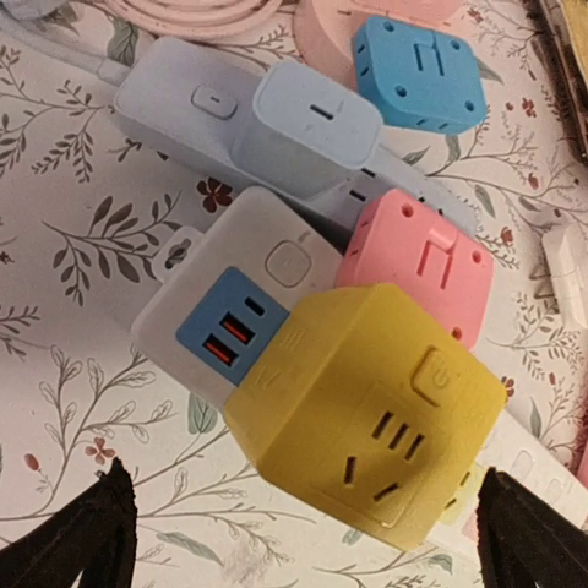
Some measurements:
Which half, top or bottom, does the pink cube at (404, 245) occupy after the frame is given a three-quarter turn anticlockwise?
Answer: bottom
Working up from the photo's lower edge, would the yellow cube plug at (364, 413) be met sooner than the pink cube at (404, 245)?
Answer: yes
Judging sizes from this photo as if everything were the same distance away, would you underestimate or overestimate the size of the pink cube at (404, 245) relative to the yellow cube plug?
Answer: underestimate
